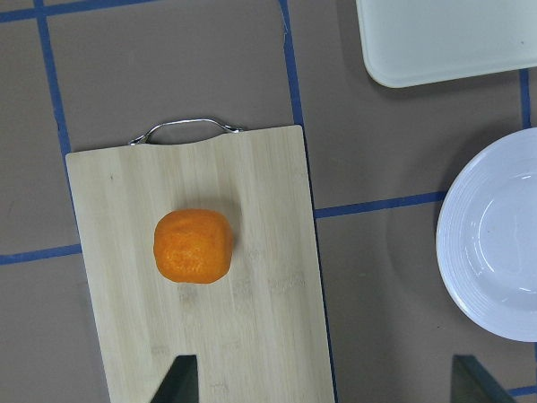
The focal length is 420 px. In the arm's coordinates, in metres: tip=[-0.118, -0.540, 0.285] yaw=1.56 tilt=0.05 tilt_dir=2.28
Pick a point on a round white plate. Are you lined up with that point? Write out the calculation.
Round white plate: pixel (505, 232)
Where the gripper would land: (293, 250)
Offset right in the picture ~ 0.231 m
Offset up in the picture ~ 0.011 m
Picture right, in the arm's axes = (cos(yaw), sin(yaw)) = (cos(1.56), sin(1.56)) = (0.011, 1.000)
Picture up, in the arm's axes = (-sin(yaw), cos(yaw)) = (-1.000, 0.011)
Move = offset right * picture right + offset up * picture up = 0.231 * (0.011, 1.000) + 0.011 * (-1.000, 0.011) = (-0.008, 0.231) m
Target = tip + move = (-0.118, -0.540) + (-0.008, 0.231) = (-0.126, -0.309) m
Length of the move = sqrt((-0.008)**2 + 0.231**2) = 0.231 m
Lined up (within 0.02 m)? 0.231 >= 0.02, so no
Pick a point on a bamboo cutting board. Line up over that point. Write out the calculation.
Bamboo cutting board: pixel (252, 325)
Where the gripper would land: (293, 250)
Offset right in the picture ~ -0.045 m
Offset up in the picture ~ -0.080 m
Picture right, in the arm's axes = (cos(yaw), sin(yaw)) = (cos(1.56), sin(1.56)) = (0.011, 1.000)
Picture up, in the arm's axes = (-sin(yaw), cos(yaw)) = (-1.000, 0.011)
Move = offset right * picture right + offset up * picture up = -0.045 * (0.011, 1.000) + (-0.080) * (-1.000, 0.011) = (0.080, -0.046) m
Target = tip + move = (-0.118, -0.540) + (0.080, -0.046) = (-0.038, -0.586) m
Length of the move = sqrt(0.080**2 + (-0.046)**2) = 0.092 m
Lined up already (within 0.02 m)? 0.092 >= 0.02, so no
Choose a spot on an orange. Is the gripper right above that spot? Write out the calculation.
Orange: pixel (192, 238)
Where the gripper would land: (293, 250)
Offset right in the picture ~ -0.091 m
Offset up in the picture ~ 0.024 m
Picture right, in the arm's axes = (cos(yaw), sin(yaw)) = (cos(1.56), sin(1.56)) = (0.011, 1.000)
Picture up, in the arm's axes = (-sin(yaw), cos(yaw)) = (-1.000, 0.011)
Move = offset right * picture right + offset up * picture up = -0.091 * (0.011, 1.000) + 0.024 * (-1.000, 0.011) = (-0.025, -0.091) m
Target = tip + move = (-0.118, -0.540) + (-0.025, -0.091) = (-0.143, -0.631) m
Length of the move = sqrt((-0.025)**2 + (-0.091)**2) = 0.094 m
Lined up (within 0.02 m)? 0.094 >= 0.02, so no
